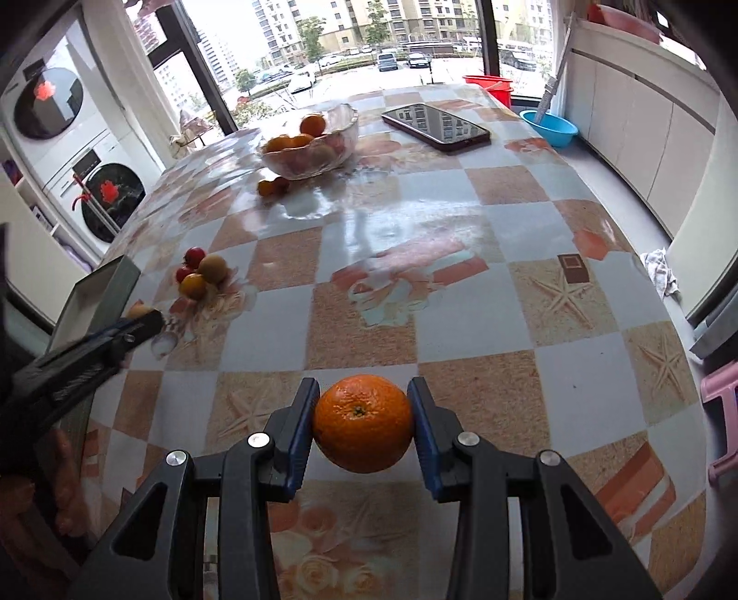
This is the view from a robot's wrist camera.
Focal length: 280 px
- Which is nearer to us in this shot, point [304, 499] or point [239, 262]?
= point [304, 499]
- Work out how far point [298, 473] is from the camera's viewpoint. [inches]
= 2.8
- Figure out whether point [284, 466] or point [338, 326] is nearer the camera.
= point [284, 466]
